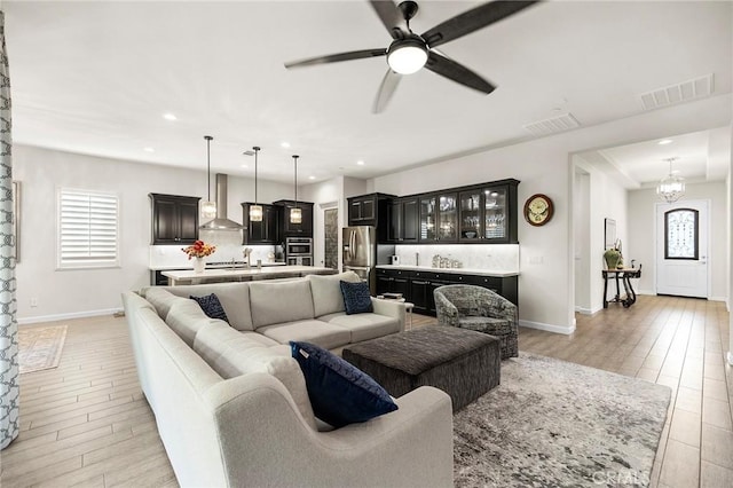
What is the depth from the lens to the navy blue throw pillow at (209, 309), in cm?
318.6
